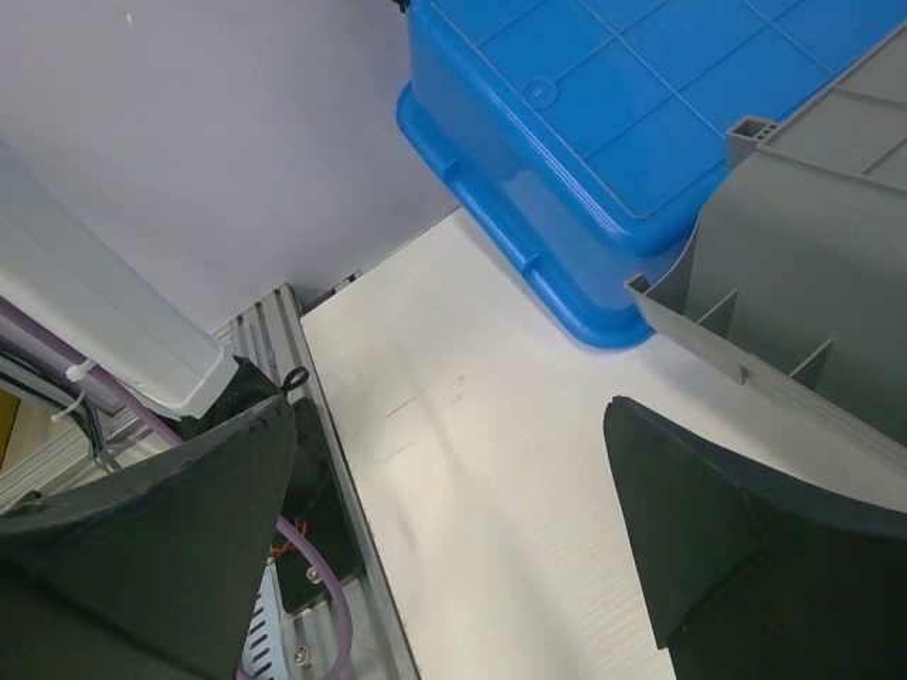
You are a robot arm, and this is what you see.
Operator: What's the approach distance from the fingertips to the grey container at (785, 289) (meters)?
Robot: 0.108
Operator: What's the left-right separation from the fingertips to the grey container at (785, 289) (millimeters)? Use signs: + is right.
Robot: 162
